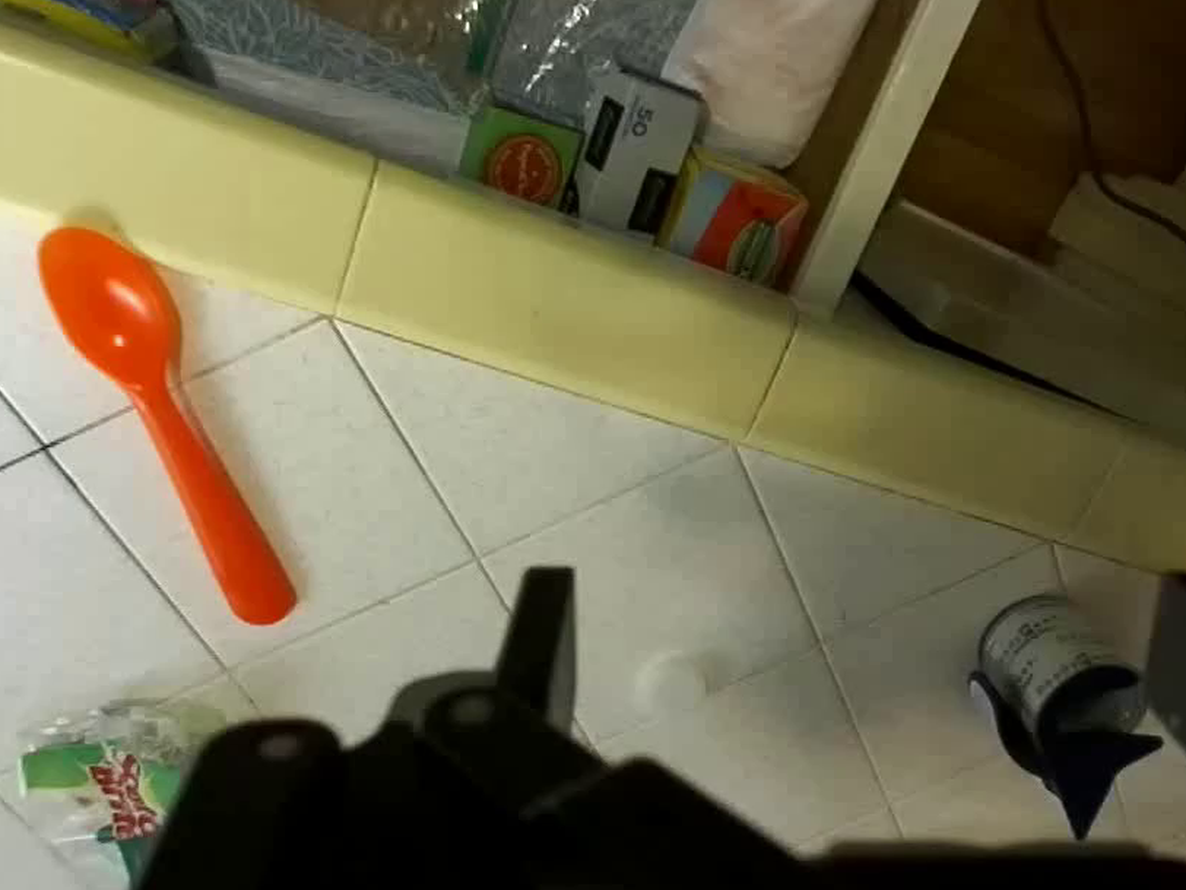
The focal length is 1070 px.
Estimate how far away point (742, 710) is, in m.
0.47
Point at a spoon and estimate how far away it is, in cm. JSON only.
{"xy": [104, 291], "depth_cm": 33.4}
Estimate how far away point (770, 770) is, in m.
0.49
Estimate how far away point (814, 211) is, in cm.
51.2
